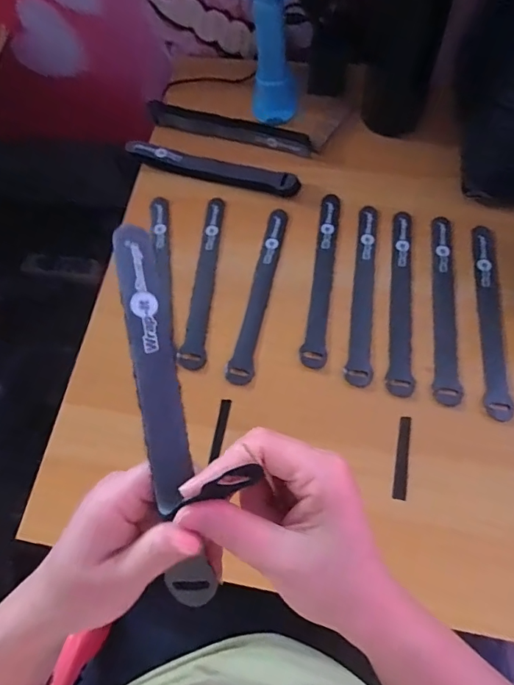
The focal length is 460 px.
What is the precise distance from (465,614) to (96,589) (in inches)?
12.12

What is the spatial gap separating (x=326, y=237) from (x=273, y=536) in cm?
35.2

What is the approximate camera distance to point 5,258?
1001mm

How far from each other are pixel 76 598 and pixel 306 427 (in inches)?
9.42

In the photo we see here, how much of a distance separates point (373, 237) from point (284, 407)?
20.7cm

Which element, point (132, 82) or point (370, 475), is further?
point (132, 82)

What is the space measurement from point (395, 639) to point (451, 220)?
41.0cm

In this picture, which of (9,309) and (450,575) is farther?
(9,309)

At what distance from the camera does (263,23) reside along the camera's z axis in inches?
19.88

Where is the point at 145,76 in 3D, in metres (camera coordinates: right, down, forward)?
(-0.247, -0.590, 1.038)

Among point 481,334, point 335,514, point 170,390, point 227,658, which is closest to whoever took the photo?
point 335,514

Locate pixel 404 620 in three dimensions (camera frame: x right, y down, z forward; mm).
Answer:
(71, 135, 218)

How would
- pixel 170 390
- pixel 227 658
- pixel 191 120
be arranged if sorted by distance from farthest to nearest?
pixel 191 120 > pixel 227 658 > pixel 170 390

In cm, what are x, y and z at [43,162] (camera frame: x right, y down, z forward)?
(-45.0, -37.8, 98.6)

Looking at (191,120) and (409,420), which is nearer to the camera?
(409,420)

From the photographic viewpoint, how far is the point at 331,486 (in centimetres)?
20.6

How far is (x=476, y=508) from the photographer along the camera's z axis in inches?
15.21

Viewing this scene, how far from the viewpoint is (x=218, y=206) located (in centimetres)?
51.4

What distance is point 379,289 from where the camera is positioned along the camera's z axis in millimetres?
457

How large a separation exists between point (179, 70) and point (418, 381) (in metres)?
0.518

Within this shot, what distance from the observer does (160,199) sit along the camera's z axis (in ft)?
1.723

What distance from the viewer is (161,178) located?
0.533 metres

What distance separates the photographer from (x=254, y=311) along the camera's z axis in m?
0.461
